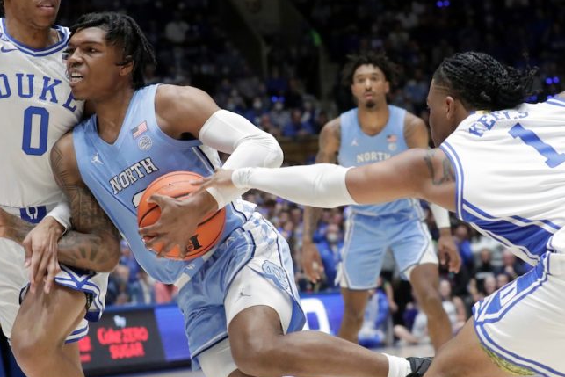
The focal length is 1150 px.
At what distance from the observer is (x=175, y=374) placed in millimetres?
13477

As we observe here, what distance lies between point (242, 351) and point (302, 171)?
771mm

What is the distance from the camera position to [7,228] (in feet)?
15.4

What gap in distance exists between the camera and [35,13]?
4961 millimetres

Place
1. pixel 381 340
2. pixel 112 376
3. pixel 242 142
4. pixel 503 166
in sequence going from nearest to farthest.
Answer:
pixel 503 166 → pixel 242 142 → pixel 112 376 → pixel 381 340

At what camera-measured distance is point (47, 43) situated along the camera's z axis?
5094 millimetres

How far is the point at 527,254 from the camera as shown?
3.71 meters

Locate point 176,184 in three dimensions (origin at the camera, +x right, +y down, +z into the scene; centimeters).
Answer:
(-39, -1, 421)

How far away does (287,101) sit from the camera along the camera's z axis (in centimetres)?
2364

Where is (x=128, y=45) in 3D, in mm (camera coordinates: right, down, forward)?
(-631, -588, 4781)

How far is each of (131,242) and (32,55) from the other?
3.00ft

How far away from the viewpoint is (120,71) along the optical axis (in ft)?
15.6

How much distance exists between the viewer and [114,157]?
4620 millimetres

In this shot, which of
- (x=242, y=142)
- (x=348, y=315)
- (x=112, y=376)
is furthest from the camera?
(x=112, y=376)

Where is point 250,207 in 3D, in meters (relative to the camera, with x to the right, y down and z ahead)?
(-0.13, 0.08, 4.88)

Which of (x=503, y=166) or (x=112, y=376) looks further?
(x=112, y=376)

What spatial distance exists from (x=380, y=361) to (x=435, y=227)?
12.8 m

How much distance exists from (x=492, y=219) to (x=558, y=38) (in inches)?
808

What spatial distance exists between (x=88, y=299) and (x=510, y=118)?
193 centimetres

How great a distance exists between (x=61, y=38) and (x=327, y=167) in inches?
72.6

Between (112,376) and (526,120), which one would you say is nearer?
(526,120)

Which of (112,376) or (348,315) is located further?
(112,376)

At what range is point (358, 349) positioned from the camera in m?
4.28
